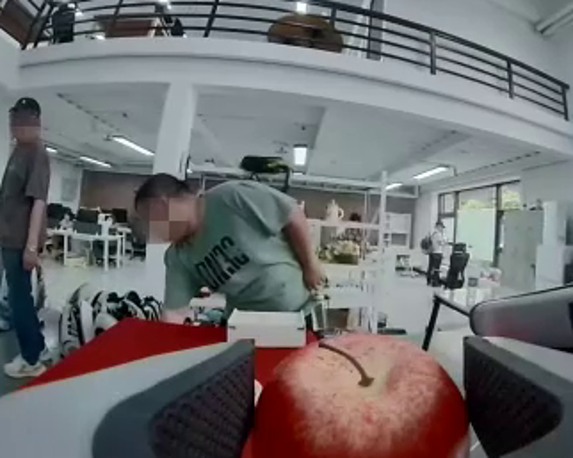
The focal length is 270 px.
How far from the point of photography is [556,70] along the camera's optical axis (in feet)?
8.491

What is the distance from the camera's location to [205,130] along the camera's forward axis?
4043 millimetres

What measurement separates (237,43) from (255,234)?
7.114ft

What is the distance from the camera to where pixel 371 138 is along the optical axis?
3.641 m

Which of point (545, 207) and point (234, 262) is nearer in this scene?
point (234, 262)

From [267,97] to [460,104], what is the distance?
2096 mm

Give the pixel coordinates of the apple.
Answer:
[358,439]

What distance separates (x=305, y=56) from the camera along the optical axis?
90.00 inches

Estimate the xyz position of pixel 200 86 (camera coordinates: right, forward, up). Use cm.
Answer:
(-88.5, 244.9, 134.1)

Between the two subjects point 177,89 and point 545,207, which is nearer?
point 177,89

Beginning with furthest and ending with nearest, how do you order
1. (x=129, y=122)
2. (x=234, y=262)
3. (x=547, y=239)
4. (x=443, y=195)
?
1. (x=443, y=195)
2. (x=129, y=122)
3. (x=547, y=239)
4. (x=234, y=262)

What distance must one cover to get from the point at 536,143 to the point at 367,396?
404.9cm

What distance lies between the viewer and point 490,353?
2.39 inches

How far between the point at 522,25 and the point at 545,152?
2.399 metres

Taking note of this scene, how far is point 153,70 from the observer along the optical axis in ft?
7.852

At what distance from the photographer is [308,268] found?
3.908ft

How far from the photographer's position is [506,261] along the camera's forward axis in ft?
11.897

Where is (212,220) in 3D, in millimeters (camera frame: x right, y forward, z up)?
(-294, 1092, 34)
